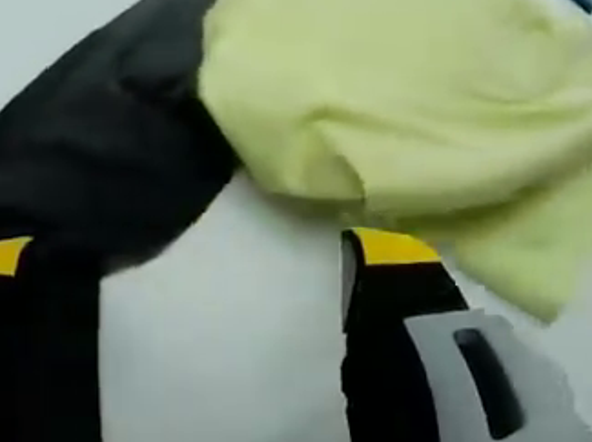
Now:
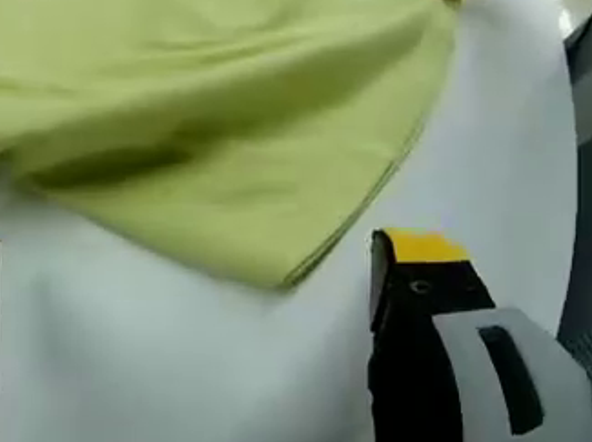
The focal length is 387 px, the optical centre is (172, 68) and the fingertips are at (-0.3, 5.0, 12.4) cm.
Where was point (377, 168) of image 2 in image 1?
out of view
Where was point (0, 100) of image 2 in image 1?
[394, 142]
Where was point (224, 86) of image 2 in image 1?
[559, 154]
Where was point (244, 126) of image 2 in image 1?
[545, 185]
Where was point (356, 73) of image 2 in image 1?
out of view
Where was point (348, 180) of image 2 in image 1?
[589, 240]
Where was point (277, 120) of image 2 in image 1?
[556, 182]
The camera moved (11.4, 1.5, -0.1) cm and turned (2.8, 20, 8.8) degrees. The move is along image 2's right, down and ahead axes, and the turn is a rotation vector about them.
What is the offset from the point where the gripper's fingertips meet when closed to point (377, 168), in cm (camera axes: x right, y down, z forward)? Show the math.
Same point in image 1: out of view, so can't triangulate
Depth by eye ≈ 17.4 cm
Right of the camera ≈ 10.6 cm
Down from the camera ≈ 5.1 cm
Offset = (right, down, depth) - fingertips = (10.6, 5.1, 17.4) - (-0.3, 5.0, 12.4) = (10.9, 0.1, 5.0) cm
Between the fingers? no
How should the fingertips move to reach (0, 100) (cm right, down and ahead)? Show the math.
Same point in image 1: (394, 142)
Lens distortion: too large to triangulate
Depth by eye ≈ 16.5 cm
Right of the camera ≈ -7.9 cm
Down from the camera ≈ 1.5 cm
Offset = (right, down, depth) - fingertips = (-7.9, 1.5, 16.5) - (-0.3, 5.0, 12.4) = (-7.6, -3.5, 4.1) cm
Between the fingers? no
